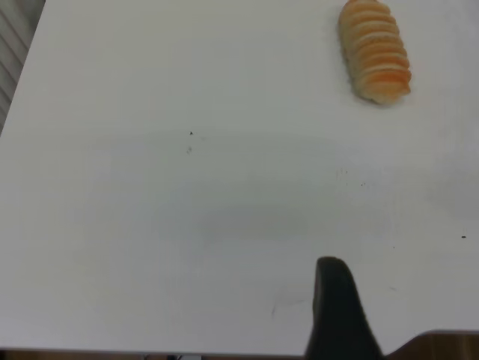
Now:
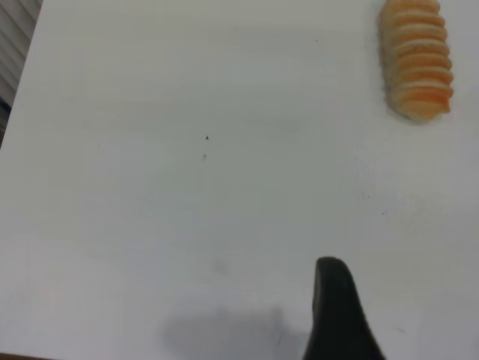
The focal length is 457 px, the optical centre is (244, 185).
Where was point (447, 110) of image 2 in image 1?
[408, 91]
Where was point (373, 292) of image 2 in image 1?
[360, 255]
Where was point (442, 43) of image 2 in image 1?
[396, 35]
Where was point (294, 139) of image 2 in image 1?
[272, 128]
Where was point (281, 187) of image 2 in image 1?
[263, 169]
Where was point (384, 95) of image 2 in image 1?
[350, 86]
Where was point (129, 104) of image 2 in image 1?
[115, 109]
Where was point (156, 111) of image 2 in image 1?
[140, 113]
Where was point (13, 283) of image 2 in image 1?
[3, 277]
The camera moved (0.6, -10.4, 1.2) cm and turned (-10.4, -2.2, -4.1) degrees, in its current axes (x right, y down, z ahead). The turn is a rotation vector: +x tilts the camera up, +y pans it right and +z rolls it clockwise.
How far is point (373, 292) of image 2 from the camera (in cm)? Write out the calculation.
In image 1: (360, 255)
Lens distortion: small
Without the rotation = (360, 255) rotated by (10.4, 2.2, 4.1) degrees = (375, 181)
Parallax in y = 181 − 292 = -111 px
Pixels from centre = 181 − 185 = -4 px
Depth = (focal length × move down − pixels from centre × move ahead) ÷ parallax = (457 × (-10.4) − (-4) × 1.2) ÷ (-111) = (-4752.8 − (-4.8)) ÷ (-111) = -4748 ÷ (-111) = 42.8 cm
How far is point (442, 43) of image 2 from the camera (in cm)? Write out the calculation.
In image 1: (396, 35)
Lens distortion: small
Without the rotation = (396, 35) rotated by (10.4, 2.2, 4.1) degrees = (443, -53)
Parallax in y = -53 − 43 = -96 px
Pixels from centre = -53 − 185 = -238 px
Depth = (focal length × move down − pixels from centre × move ahead) ÷ parallax = (457 × (-10.4) − (-238) × 1.2) ÷ (-96) = (-4752.8 − (-285.6)) ÷ (-96) = -4467.2 ÷ (-96) = 46.5 cm
